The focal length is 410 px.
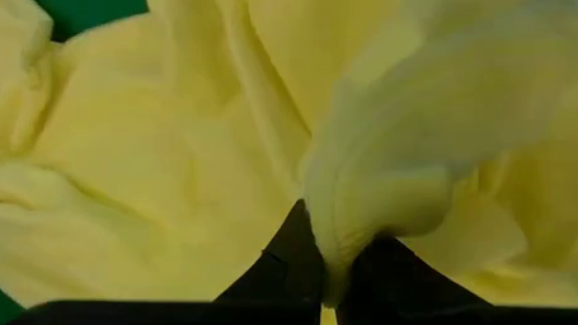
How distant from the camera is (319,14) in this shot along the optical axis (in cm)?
20.4

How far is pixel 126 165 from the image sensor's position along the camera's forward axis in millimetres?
251

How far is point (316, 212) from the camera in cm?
9.6

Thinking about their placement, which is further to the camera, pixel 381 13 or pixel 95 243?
pixel 95 243

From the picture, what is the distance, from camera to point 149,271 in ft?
0.799

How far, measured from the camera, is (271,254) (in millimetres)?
74

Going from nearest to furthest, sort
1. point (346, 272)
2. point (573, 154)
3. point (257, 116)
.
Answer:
point (346, 272) → point (573, 154) → point (257, 116)

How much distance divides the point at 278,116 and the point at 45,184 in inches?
6.59

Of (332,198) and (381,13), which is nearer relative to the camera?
(332,198)

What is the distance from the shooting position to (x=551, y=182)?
175 mm

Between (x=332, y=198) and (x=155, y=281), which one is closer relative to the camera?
(x=332, y=198)

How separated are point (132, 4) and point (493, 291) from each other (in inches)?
10.31

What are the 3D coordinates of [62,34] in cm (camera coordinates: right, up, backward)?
(-16.4, 9.3, -28.8)

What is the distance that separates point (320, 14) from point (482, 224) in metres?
0.123

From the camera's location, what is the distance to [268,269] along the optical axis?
0.223 ft

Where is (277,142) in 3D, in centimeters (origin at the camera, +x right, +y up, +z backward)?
(-0.6, 1.0, -20.6)

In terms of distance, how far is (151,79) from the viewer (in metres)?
0.247

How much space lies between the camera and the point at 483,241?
0.574ft

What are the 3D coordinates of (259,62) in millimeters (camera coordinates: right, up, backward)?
(-15, 52, -214)

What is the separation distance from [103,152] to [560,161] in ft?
0.813

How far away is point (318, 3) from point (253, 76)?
49 millimetres

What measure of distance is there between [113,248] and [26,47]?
155 millimetres

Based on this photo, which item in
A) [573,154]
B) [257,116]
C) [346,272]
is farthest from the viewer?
[257,116]
